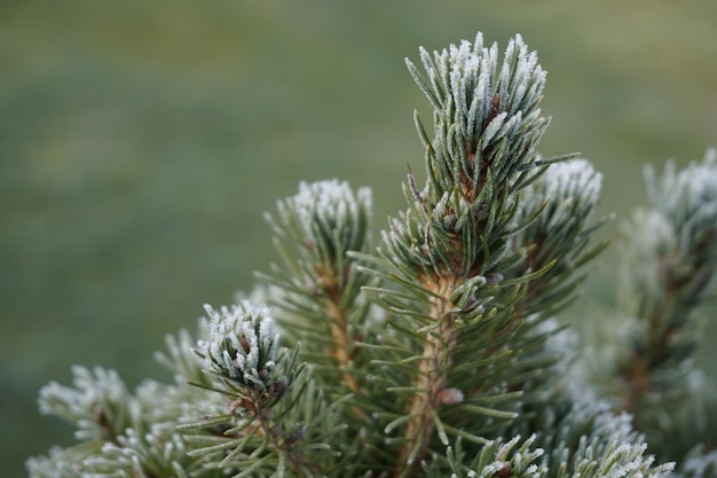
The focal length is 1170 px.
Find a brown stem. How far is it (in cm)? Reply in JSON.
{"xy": [341, 343], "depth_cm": 30.3}
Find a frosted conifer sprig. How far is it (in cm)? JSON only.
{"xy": [323, 273], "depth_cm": 30.1}
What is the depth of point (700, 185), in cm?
33.0
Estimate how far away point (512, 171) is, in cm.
25.3
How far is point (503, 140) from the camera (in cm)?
24.6
